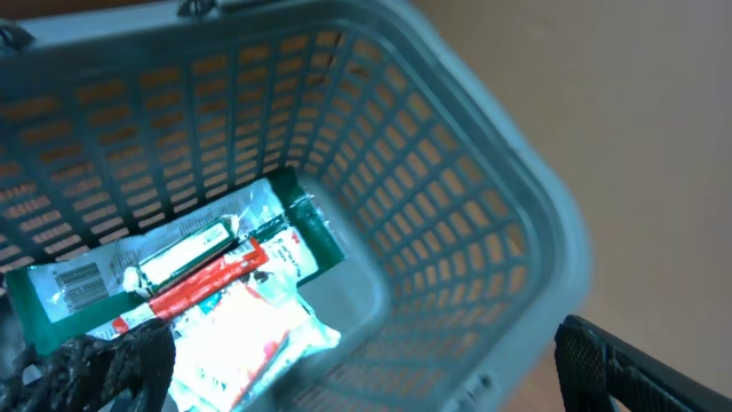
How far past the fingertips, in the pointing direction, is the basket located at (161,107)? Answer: about 8.0 in
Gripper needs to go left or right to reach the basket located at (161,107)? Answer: left
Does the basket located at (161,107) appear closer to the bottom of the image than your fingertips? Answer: no
